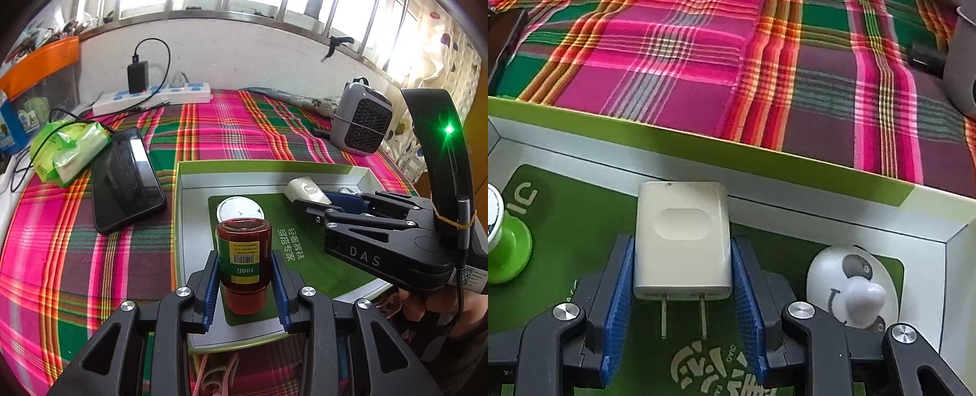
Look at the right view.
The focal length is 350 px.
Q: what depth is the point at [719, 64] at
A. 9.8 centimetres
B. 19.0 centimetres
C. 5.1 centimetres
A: B
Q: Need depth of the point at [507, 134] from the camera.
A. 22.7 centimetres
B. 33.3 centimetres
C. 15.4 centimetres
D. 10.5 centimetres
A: C
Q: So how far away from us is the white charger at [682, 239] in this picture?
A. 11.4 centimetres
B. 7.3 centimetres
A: A
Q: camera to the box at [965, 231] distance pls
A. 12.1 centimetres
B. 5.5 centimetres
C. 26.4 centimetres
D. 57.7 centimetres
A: A
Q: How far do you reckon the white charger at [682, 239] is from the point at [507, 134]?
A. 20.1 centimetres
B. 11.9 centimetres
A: B
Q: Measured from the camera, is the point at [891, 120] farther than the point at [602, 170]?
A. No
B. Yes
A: B
